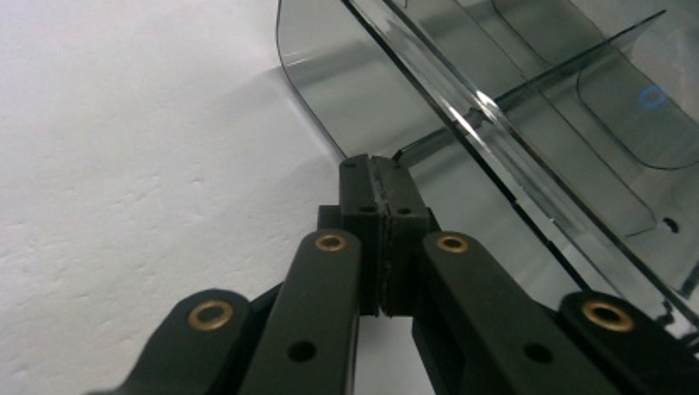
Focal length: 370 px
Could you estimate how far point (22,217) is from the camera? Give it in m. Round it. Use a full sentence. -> From the lens, point (22,217) is about 0.09m away.
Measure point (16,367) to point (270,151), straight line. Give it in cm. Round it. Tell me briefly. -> Straight-line distance, point (16,367) to point (270,151): 8cm.
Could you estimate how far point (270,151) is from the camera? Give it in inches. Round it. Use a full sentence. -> The estimated depth of point (270,151) from the camera is 5in.
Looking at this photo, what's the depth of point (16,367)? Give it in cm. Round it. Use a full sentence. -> The distance from the camera to point (16,367) is 8cm.
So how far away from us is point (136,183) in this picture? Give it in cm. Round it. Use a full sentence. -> Point (136,183) has a depth from the camera of 10cm.
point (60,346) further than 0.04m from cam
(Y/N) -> Y
